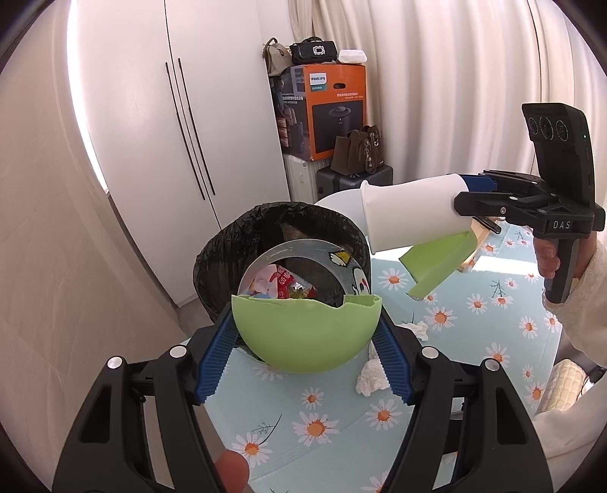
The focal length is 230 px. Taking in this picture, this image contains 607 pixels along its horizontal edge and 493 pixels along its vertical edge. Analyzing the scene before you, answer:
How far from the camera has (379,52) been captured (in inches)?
34.02

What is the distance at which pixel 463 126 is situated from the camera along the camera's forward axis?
782mm

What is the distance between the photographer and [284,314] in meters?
0.09

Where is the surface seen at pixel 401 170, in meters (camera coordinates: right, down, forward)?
(0.562, -0.435, 1.202)

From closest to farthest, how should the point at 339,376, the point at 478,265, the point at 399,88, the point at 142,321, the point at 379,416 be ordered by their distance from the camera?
the point at 379,416, the point at 339,376, the point at 478,265, the point at 142,321, the point at 399,88

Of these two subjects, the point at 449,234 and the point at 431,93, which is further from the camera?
the point at 431,93

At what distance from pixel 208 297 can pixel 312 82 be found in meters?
1.06

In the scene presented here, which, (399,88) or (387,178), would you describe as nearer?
(399,88)

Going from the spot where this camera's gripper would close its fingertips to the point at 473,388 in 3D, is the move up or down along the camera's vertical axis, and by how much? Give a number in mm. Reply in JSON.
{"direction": "down", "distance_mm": 17}

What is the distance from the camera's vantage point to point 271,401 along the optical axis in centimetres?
31.3

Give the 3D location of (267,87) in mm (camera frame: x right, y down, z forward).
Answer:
(-193, -882, 1064)

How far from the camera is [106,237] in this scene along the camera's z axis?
2.118ft

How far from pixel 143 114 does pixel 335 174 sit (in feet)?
3.37

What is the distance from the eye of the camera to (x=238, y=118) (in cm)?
107.4

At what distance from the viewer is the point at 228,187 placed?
1245 millimetres

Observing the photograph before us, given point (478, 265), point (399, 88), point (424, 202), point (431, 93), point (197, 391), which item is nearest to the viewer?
point (197, 391)

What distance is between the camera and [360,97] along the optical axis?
109.6 centimetres

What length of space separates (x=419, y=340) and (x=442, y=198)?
30.6 cm

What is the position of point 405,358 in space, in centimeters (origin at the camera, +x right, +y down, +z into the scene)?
(3.7, 4.1, 7.2)

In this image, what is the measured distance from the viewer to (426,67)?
723 mm

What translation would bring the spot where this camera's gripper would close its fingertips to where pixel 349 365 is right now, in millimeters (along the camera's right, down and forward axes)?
(79, 163, 218)

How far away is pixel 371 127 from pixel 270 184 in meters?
0.69

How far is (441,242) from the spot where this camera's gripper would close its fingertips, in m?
0.15

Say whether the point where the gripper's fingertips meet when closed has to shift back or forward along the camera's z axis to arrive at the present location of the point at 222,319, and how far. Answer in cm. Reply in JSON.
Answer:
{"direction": "back", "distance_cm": 3.7}

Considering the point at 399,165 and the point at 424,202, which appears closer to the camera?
the point at 424,202

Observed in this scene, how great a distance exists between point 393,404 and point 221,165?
1.25 meters

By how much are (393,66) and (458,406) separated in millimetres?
1346
